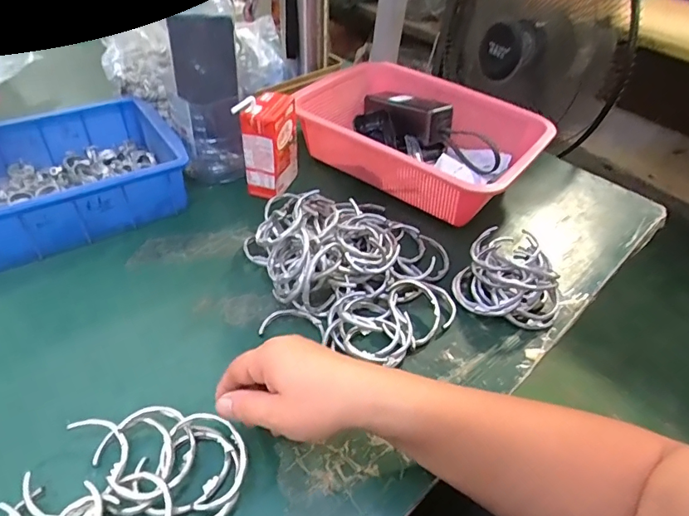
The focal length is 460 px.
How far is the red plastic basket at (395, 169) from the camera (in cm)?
60.7
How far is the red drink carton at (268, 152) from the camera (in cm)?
54.9
